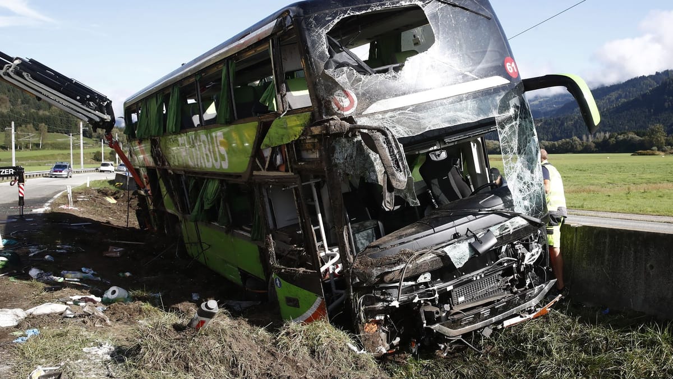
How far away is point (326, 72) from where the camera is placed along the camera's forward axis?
457 centimetres

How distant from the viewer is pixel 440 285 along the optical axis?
455 cm

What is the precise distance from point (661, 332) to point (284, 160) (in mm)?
4250

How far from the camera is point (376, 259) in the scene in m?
4.54

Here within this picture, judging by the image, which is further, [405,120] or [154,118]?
[154,118]

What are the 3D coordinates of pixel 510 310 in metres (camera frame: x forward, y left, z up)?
(4.74, -1.68, -1.17)

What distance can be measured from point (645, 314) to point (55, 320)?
22.6 feet

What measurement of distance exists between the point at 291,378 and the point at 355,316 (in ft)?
2.60

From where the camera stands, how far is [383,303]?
445 centimetres

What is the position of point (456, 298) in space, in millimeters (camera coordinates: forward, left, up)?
(4715, -1154, -1049)

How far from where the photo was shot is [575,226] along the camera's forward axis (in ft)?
20.6

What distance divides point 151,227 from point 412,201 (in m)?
11.0

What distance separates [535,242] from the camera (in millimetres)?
5219

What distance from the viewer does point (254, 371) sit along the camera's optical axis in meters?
4.45

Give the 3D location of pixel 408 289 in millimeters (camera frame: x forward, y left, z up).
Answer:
(4516, -662, -917)

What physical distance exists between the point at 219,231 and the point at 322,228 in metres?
3.65

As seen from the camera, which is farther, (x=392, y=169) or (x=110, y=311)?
(x=110, y=311)

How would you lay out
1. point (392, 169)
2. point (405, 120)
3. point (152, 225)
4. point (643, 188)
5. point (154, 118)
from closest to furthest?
point (392, 169) < point (405, 120) < point (154, 118) < point (152, 225) < point (643, 188)

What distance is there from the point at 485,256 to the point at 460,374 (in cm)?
117

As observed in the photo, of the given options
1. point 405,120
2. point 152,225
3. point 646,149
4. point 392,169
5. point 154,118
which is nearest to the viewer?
point 392,169

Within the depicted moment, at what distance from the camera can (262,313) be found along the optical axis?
21.2ft

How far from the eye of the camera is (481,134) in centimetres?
518

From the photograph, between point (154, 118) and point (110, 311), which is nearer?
point (110, 311)
